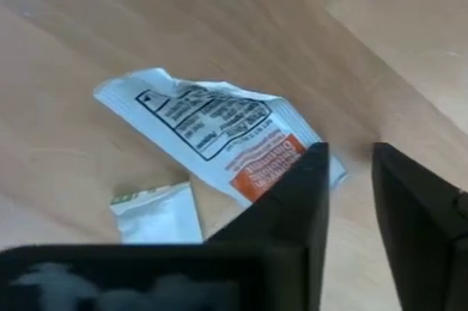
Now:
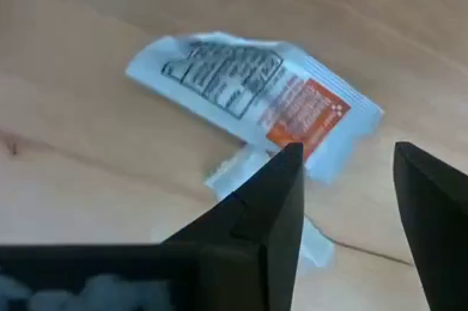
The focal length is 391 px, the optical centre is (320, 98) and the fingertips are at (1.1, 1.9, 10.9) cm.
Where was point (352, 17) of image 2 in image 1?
[295, 83]
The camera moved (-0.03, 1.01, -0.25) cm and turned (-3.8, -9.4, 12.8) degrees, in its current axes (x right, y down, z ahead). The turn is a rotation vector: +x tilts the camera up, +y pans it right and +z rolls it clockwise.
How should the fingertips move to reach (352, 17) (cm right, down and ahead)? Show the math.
Match in image 1: (295, 83)
Lens distortion: small
Corrected for the turn = (295, 83) rotated by (3.8, 9.4, -12.8) degrees = (353, 56)
Parallax in y = 56 - 17 = 39 px
Pixels from centre = 56 - 98 = -42 px
Depth = (focal length * move down - pixels from centre * move ahead) / parallax = (391 * 1.01 - (-42) * (-0.25)) / 39 = (394.91 - 10.5) / 39 = 384.41 / 39 = 9.9 cm
Right of the camera = (x - centre x) * depth / focal length = (352 - 320) * 9.9 / 391 = 0.8 cm
Down from the camera = (y - centre y) * depth / focal length = (17 - 98) * 9.9 / 391 = -2.1 cm
From the fingertips = (right, down, depth) - fingertips = (0.8, -2.1, 9.9) - (1.1, 1.9, 10.9) = (-0.3, -4.0, -1.0) cm
If I closed now, would that point be between the fingertips? no
